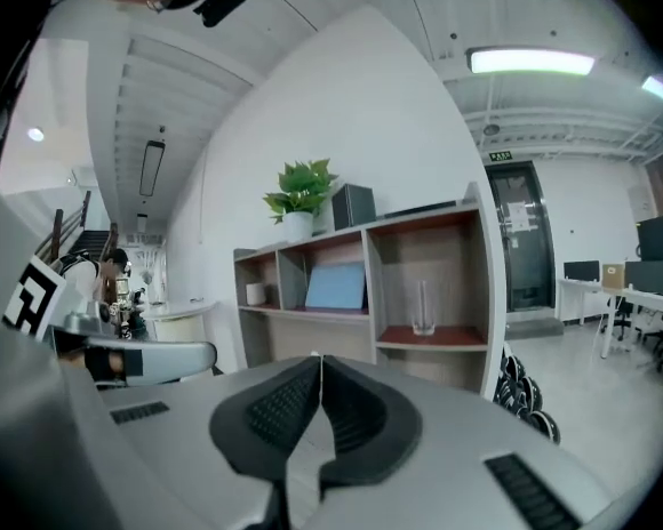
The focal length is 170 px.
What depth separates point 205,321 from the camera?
4.603 ft

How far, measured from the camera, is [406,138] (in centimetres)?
45.1

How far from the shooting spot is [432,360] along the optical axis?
41.8cm

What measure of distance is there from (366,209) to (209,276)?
1.435m

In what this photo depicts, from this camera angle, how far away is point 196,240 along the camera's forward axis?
152.6 cm

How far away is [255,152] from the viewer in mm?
907

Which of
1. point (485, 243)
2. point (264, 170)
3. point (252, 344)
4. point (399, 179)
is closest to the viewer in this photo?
point (485, 243)

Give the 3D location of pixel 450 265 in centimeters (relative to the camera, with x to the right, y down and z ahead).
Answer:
(31.6, -0.1, 40.6)

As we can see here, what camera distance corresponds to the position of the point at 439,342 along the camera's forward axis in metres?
0.326

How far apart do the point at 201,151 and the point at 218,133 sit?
1.910 ft

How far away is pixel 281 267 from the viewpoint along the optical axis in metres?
0.565

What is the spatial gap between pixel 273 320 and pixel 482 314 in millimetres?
788

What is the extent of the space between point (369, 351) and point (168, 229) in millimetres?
4376

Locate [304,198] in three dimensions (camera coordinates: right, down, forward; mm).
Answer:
(-88, -223, 550)

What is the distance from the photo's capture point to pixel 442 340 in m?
0.327

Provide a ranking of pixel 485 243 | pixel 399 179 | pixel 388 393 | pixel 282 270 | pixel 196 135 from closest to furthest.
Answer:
pixel 388 393
pixel 485 243
pixel 399 179
pixel 282 270
pixel 196 135

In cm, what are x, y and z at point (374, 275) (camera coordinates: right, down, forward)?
(10.3, 2.6, 40.8)

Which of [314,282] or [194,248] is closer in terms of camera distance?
[314,282]

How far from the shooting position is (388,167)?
0.488 meters

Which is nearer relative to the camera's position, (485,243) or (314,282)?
(485,243)

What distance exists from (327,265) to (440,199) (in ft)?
1.333

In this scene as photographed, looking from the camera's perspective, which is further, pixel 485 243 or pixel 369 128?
pixel 369 128

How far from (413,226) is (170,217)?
420.8 cm
